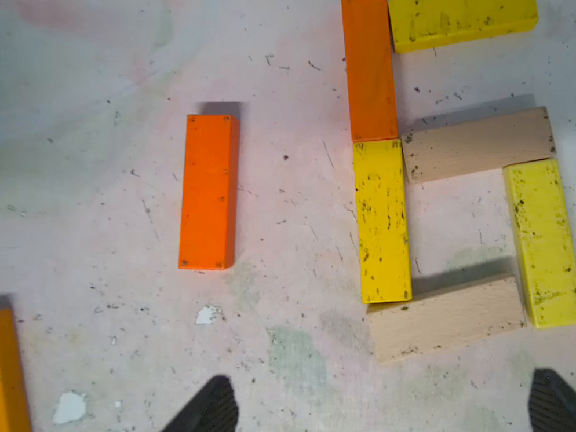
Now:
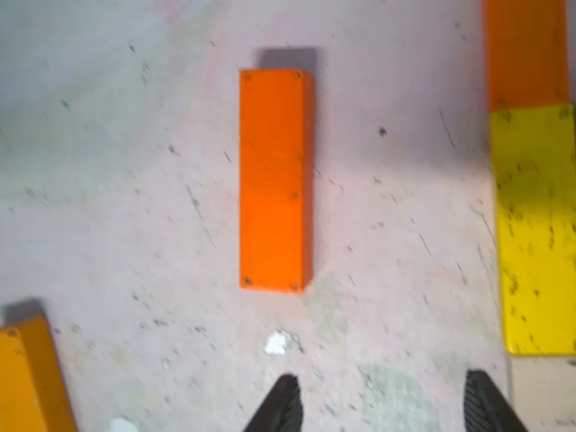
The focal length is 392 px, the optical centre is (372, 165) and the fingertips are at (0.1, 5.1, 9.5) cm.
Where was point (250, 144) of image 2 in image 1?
[192, 164]
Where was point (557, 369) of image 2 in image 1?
[395, 314]
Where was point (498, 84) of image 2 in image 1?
[355, 126]
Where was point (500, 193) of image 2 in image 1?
[357, 194]
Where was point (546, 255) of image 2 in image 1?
[385, 234]
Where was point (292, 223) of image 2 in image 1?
[219, 218]
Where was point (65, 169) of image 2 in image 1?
[43, 189]
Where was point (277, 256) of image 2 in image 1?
[207, 243]
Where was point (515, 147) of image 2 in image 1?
[366, 165]
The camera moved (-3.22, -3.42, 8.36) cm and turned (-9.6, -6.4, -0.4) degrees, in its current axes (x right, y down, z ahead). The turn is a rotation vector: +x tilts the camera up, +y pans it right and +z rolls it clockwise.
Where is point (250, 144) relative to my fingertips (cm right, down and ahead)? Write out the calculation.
In image 1: (192, 164)
Lens distortion: small
Without the rotation = (192, 164) rotated by (9.6, 6.4, 0.4) degrees = (241, 98)
Disparity in y = 98 - 144 = -46 px
Pixels from centre = 98 - 165 = -67 px
Depth = (focal length * move down - pixels from centre * move ahead) / disparity = (392 * (-3.42) - (-67) * 8.36) / (-46) = (-1340.64 - (-560.12)) / (-46) = -780.52 / (-46) = 17.0 cm
Right of the camera = (x - centre x) * depth / focal length = (250 - 372) * 17.0 / 392 = -5.3 cm
Down from the camera = (y - centre y) * depth / focal length = (144 - 165) * 17.0 / 392 = -0.9 cm
Offset = (right, down, depth) - fingertips = (-5.3, -0.9, 17.0) - (0.1, 5.1, 9.5) = (-5.4, -6.0, 7.5) cm
Is that point where the fingertips would close? no
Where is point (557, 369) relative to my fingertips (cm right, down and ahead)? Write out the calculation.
In image 1: (395, 314)
Lens distortion: small
Without the rotation = (395, 314) rotated by (9.6, 6.4, 0.4) degrees = (437, 244)
Disparity in y = 244 - 369 = -125 px
Pixels from centre = 244 - 165 = 79 px
Depth = (focal length * move down - pixels from centre * move ahead) / disparity = (392 * (-3.42) - 79 * 8.36) / (-125) = (-1340.64 - 660.44) / (-125) = -2001.08 / (-125) = 16.0 cm
Right of the camera: about 7.5 cm
Down from the camera: about 7.8 cm
Offset = (right, down, depth) - fingertips = (7.5, 7.8, 16.0) - (0.1, 5.1, 9.5) = (7.4, 2.7, 6.5) cm
Is that point where the fingertips would close? no
